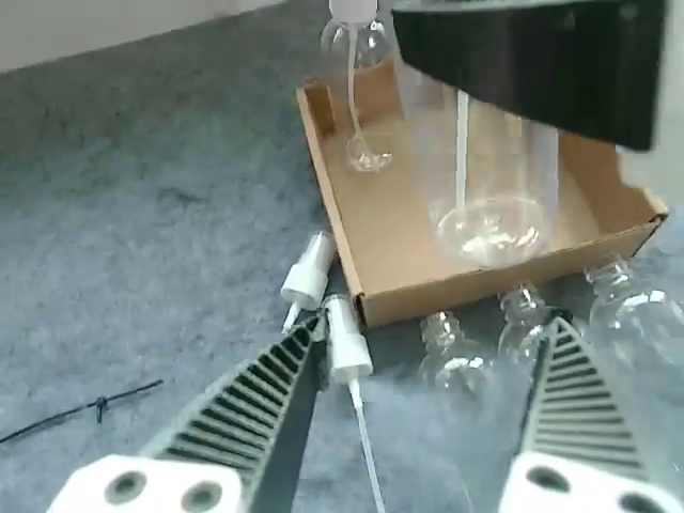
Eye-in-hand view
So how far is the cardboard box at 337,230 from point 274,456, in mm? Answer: 166
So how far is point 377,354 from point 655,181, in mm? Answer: 191
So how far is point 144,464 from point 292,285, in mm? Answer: 183
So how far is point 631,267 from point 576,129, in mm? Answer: 214
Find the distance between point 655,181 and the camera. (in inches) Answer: 3.0
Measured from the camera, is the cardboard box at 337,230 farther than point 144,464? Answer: yes
